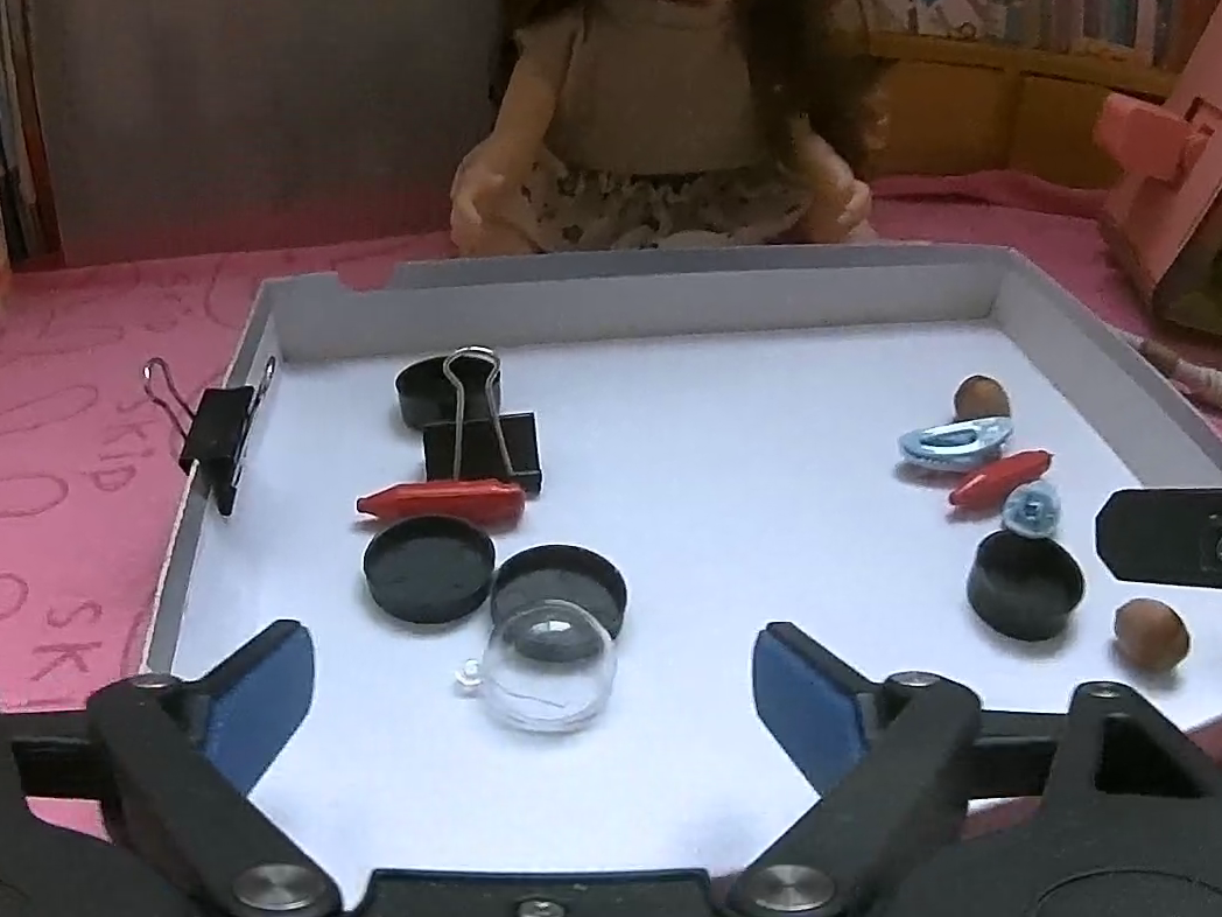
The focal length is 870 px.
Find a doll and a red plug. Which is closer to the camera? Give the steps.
Doll: at (659, 75), depth: about 35.0 cm
Red plug: at (440, 501), depth: about 23.5 cm
Compare the depths: 23.5 < 35.0
Answer: red plug
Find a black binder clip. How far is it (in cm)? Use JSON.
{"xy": [484, 436], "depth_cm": 25.2}
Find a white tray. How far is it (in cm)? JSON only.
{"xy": [311, 576], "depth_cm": 22.3}
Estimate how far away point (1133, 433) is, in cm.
25.6
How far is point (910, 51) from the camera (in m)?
0.43
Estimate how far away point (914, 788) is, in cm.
7.3
